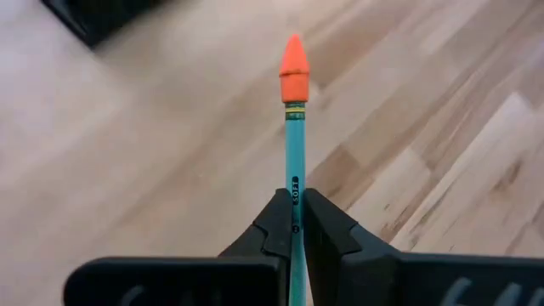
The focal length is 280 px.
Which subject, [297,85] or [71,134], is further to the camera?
[71,134]

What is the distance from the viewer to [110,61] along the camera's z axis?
21.5 centimetres

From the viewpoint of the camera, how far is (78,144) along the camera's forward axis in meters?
0.199

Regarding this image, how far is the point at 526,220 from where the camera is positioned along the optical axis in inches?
10.56

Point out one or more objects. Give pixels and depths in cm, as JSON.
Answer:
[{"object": "thin blue-green pencil", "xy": [294, 135], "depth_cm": 9.8}, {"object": "orange cap", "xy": [292, 59], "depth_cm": 9.8}]

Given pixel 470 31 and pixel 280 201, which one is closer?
pixel 280 201

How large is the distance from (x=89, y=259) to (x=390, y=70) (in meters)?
0.298

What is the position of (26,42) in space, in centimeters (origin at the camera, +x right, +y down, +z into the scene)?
(-18.6, -8.5, 20.6)

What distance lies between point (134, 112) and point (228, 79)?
0.078 meters

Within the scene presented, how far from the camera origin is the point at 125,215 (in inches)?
7.74

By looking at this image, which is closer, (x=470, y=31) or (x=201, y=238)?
(x=201, y=238)

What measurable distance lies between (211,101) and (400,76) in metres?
0.185

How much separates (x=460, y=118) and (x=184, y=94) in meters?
0.266

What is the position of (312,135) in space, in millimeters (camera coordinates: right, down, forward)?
(33, -17, 238)

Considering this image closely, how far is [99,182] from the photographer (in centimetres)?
19.7

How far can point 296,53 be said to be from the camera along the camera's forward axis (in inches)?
3.91

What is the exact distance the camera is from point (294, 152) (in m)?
0.098

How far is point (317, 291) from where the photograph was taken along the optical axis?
77mm
